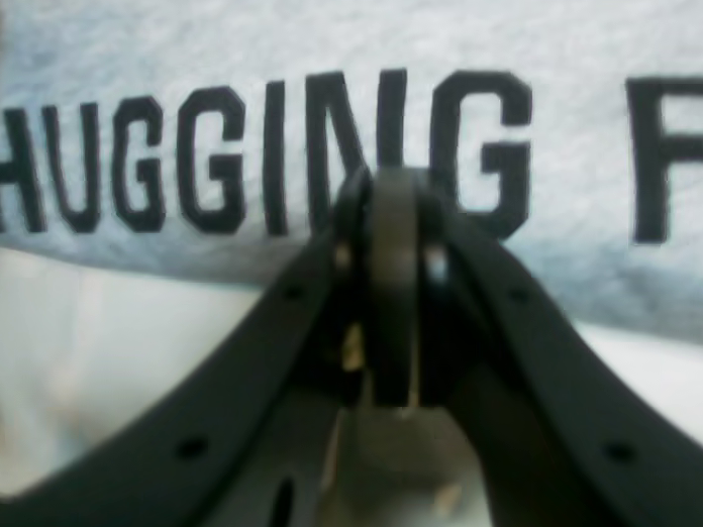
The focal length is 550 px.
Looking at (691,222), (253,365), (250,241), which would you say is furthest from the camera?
(250,241)

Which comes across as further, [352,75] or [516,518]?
[352,75]

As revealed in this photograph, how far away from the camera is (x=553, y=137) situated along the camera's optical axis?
0.142 m

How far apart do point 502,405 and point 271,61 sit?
0.136 m

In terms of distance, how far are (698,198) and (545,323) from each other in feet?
0.276

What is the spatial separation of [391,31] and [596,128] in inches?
2.51

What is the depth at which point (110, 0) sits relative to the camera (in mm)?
195

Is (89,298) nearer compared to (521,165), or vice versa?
(521,165)

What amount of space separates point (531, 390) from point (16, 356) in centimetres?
22.6

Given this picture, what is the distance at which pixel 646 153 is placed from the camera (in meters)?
0.134

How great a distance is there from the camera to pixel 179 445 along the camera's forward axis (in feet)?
0.201

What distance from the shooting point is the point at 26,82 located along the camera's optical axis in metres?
0.211

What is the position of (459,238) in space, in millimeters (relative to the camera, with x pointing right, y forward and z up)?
(19, 95, 4)

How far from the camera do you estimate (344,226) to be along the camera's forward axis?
0.100 metres

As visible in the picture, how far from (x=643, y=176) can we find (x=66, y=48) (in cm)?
19.5

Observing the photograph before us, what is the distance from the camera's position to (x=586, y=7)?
0.450 feet

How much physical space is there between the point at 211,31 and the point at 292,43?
29 mm

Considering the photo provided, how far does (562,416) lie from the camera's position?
0.060m

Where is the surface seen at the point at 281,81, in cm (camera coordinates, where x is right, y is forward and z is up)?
(-2.1, 17.2, 5.6)

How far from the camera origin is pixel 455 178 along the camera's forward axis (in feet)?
0.503

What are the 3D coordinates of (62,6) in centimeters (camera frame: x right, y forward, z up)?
(-10.1, 20.3, 9.1)

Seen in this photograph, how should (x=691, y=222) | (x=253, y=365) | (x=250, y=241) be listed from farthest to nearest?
(x=250, y=241)
(x=691, y=222)
(x=253, y=365)

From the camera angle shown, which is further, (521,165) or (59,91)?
(59,91)
